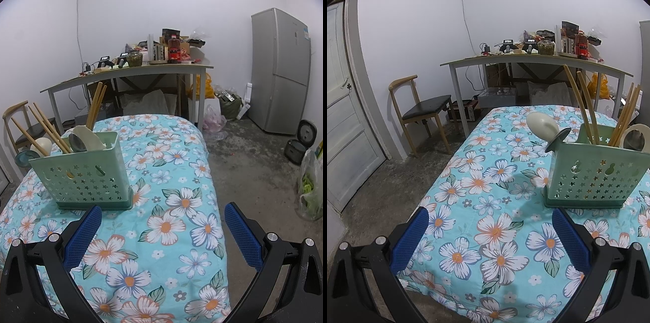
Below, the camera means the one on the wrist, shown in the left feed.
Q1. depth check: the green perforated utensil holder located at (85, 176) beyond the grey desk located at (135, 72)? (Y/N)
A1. N

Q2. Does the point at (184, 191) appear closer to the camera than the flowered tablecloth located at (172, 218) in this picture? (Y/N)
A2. N

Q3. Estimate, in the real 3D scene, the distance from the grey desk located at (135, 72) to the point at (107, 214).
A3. 78.4 cm

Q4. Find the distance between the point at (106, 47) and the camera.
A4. 164.4 cm

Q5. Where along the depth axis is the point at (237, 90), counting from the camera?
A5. 184.1 cm

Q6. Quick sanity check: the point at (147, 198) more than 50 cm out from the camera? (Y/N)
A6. N

